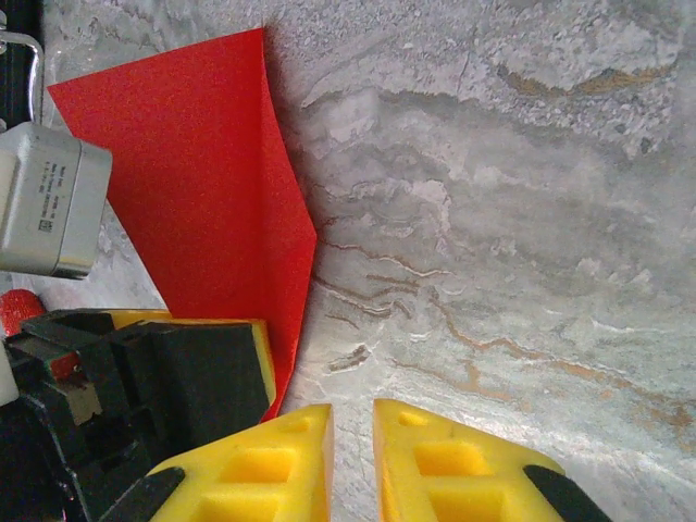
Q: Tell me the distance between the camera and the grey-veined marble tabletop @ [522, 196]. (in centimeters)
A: The camera is 11.7 centimetres from the grey-veined marble tabletop @ [522, 196].
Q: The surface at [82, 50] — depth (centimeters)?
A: Roughly 32.2 centimetres.
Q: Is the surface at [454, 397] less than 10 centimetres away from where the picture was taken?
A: No.
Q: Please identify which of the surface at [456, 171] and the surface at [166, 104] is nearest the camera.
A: It's the surface at [456, 171].
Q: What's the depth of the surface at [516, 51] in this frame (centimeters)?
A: About 11.3 centimetres.
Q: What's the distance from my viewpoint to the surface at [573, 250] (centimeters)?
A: I'd say 11.0 centimetres.
